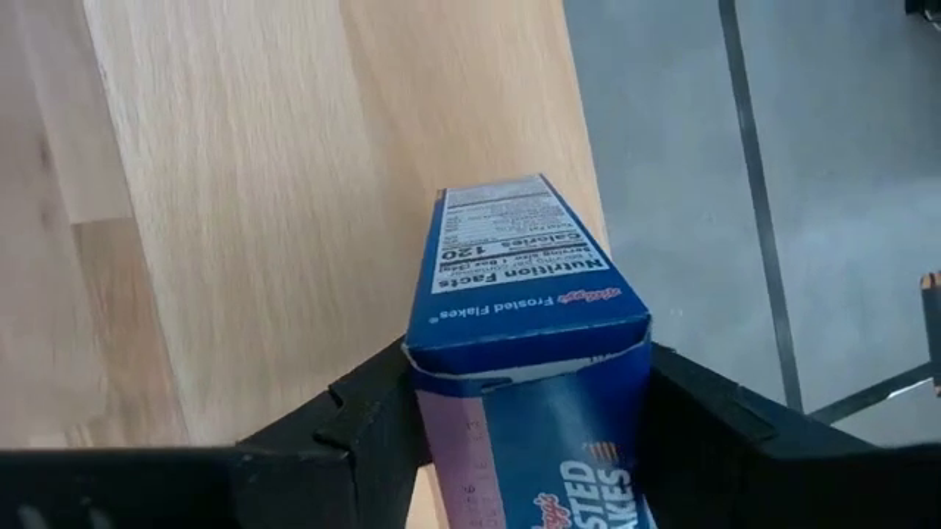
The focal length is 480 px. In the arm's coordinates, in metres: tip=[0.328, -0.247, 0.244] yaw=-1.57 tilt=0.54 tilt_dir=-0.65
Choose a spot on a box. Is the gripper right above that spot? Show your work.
Box: at (527, 337)
Going straight down, the gripper lands at: (525, 344)
Error right in the image ~ -0.013 m
Error up in the image ~ 0.004 m
Image right, in the arm's axes = (cos(yaw), sin(yaw)) = (cos(-1.57), sin(-1.57)) = (0.001, -1.000)
Image up, in the arm's axes = (-sin(yaw), cos(yaw)) = (1.000, 0.001)
Move = error right * image right + error up * image up = -0.013 * (0.001, -1.000) + 0.004 * (1.000, 0.001) = (0.004, 0.013) m
Target = tip + move = (0.328, -0.247) + (0.004, 0.013) = (0.332, -0.234) m
Length of the move = sqrt(0.004**2 + 0.013**2) = 0.014 m
Lined up (within 0.02 m)? 0.014 < 0.02, so yes
